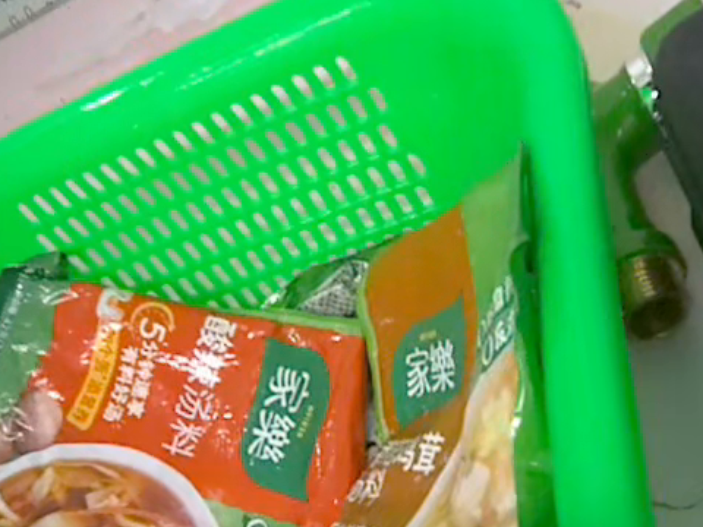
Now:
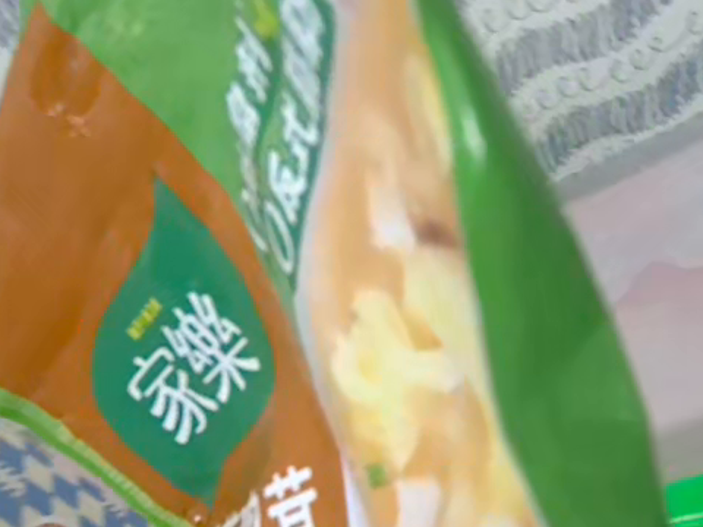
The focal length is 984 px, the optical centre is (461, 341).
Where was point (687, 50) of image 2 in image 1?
out of view
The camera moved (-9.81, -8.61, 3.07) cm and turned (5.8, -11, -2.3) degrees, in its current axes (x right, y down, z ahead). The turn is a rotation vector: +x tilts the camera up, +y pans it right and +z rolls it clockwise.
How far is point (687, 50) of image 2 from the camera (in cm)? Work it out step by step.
Same point in image 1: out of view, so can't triangulate
Estimated depth ~ 52.4 cm
